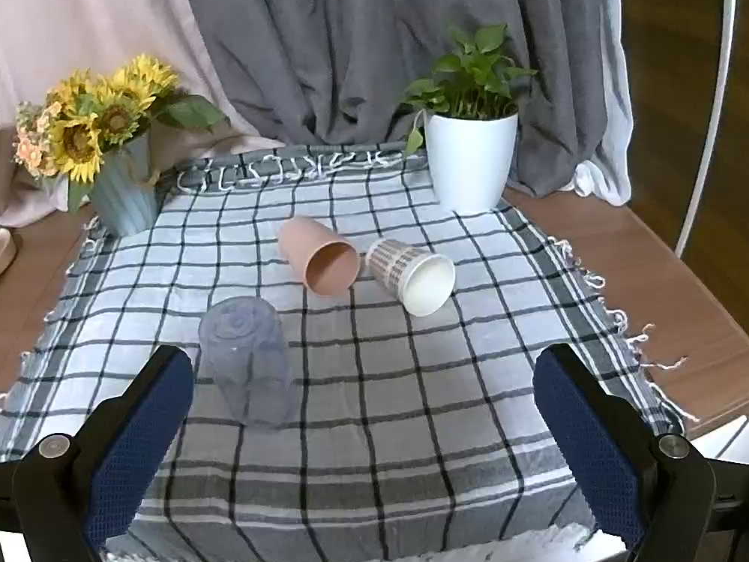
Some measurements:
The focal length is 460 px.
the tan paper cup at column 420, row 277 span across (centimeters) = 6
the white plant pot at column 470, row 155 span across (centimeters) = 12
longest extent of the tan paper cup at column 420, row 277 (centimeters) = 10
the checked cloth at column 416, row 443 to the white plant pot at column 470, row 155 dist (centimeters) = 41
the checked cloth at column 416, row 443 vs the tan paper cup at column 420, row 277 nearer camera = checked cloth
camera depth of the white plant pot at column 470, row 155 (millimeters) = 640
